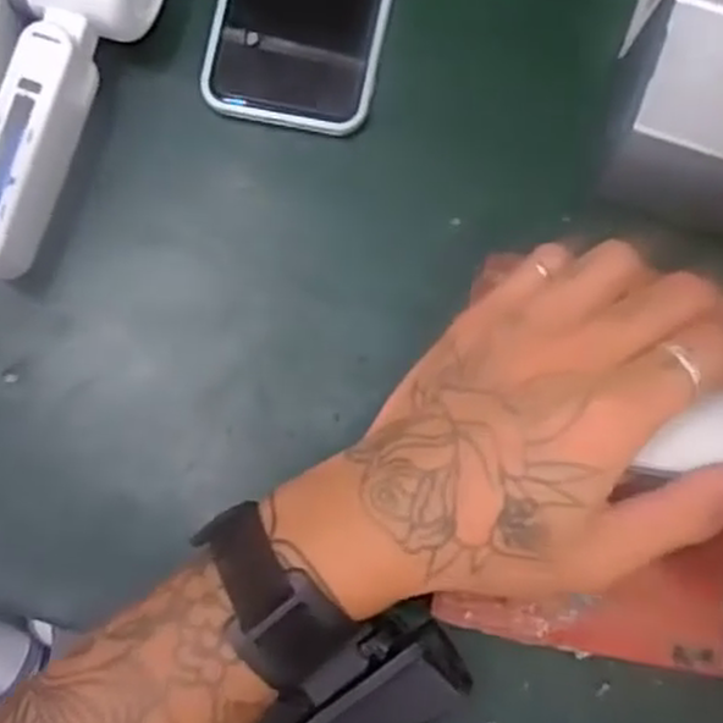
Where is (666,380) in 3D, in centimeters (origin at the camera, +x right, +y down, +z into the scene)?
(9.6, 0.6, 29.4)

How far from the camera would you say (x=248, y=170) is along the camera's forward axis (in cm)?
39.2

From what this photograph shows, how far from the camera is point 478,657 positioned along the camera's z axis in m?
0.378

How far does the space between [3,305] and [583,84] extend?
27.0 centimetres

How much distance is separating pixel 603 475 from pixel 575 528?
1.9 centimetres

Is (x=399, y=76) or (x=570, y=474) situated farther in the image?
(x=399, y=76)

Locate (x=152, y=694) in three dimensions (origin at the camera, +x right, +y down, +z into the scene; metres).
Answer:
(-0.069, 0.109, 0.298)

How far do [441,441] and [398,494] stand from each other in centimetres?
2.3

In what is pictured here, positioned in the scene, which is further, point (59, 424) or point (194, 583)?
point (59, 424)

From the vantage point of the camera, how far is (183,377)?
387 mm

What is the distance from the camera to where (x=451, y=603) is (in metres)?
0.338

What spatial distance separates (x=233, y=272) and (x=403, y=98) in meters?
0.108

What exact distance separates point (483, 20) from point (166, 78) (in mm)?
142

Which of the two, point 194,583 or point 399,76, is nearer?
point 194,583

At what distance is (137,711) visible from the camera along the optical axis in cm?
29.8

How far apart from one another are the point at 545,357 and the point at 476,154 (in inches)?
5.35

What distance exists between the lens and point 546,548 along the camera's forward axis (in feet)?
0.979

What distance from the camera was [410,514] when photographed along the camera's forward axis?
0.996 feet

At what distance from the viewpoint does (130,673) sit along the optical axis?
299 millimetres

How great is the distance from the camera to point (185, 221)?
0.390 metres

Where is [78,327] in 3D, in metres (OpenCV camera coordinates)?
(-0.121, -0.014, 0.389)
